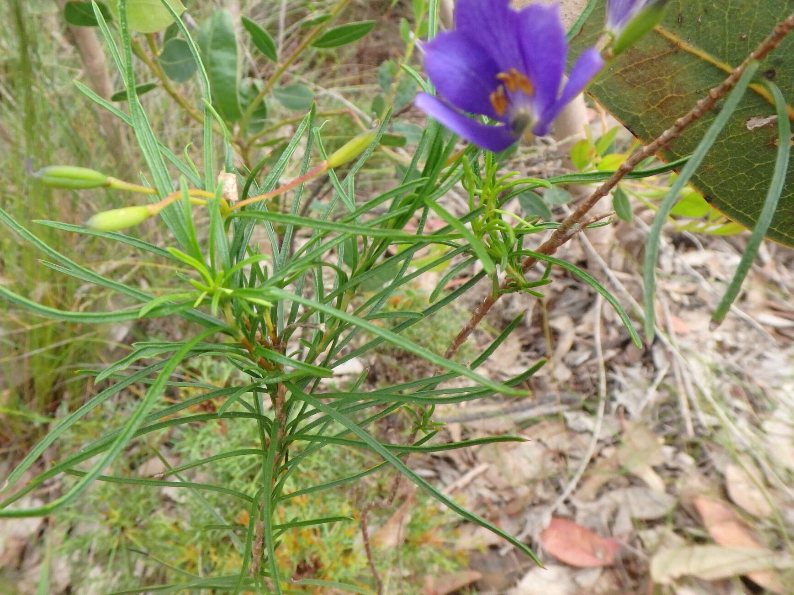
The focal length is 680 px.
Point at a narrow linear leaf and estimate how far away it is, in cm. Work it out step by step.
Location: (683, 182)
Endpoints: (646, 337), (753, 62)
Size in pixels = √((753 - 646)² + (337 - 62)²) = 295 px
Actual size ≈ 3.8 cm
Depth = focal length × actual size / size in pixels = 680 × 3.8 / 295 = 8.8 cm
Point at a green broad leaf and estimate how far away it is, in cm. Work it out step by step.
Location: (221, 63)
Endpoints: (214, 11), (230, 120)
Size in pixels = √((230 - 214)² + (120 - 11)²) = 110 px
Actual size ≈ 3.6 cm
Depth = focal length × actual size / size in pixels = 680 × 3.6 / 110 = 22.3 cm
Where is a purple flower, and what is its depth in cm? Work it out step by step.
Location: (502, 69)
Endpoints: (427, 113), (562, 29)
Size in pixels = √((562 - 427)² + (113 - 29)²) = 159 px
Actual size ≈ 2.2 cm
Depth = focal length × actual size / size in pixels = 680 × 2.2 / 159 = 9.4 cm
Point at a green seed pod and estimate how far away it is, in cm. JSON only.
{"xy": [642, 23], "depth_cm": 8.1}
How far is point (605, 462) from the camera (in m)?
0.31
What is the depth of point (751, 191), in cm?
12.0
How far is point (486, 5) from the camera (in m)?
0.09
